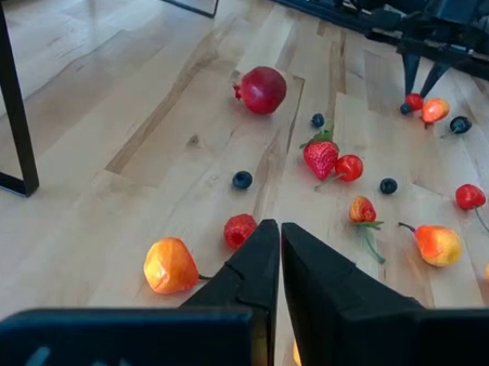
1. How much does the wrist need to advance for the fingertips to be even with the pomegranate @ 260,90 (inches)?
10.7 in
